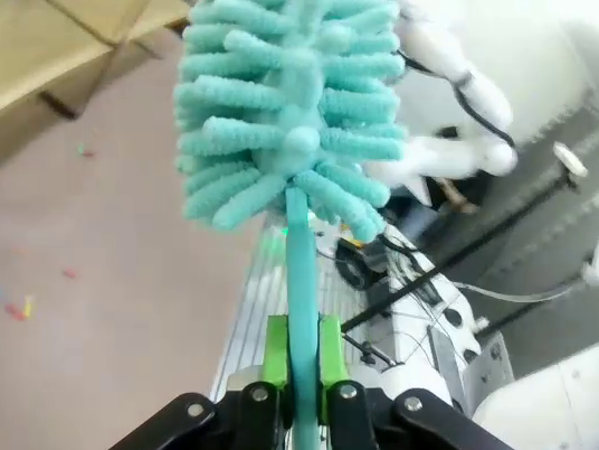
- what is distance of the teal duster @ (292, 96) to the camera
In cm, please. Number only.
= 12
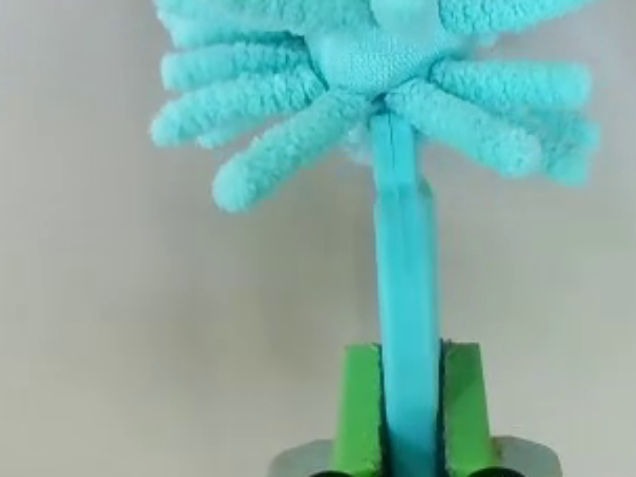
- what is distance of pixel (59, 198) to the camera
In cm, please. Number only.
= 22
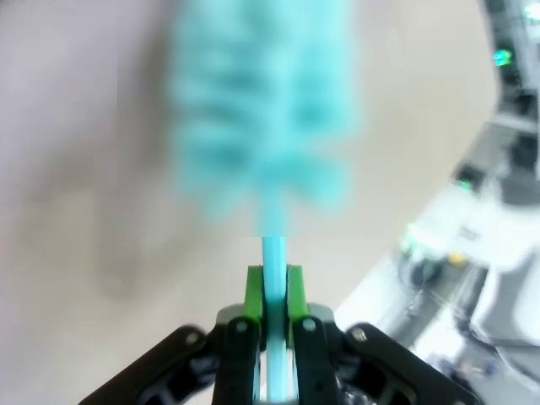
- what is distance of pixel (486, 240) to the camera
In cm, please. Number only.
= 42
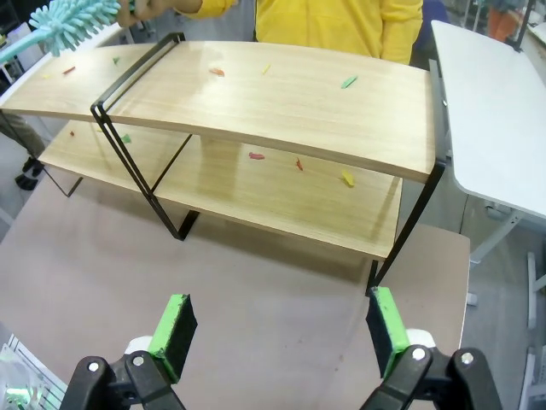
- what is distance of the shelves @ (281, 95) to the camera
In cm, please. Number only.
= 35
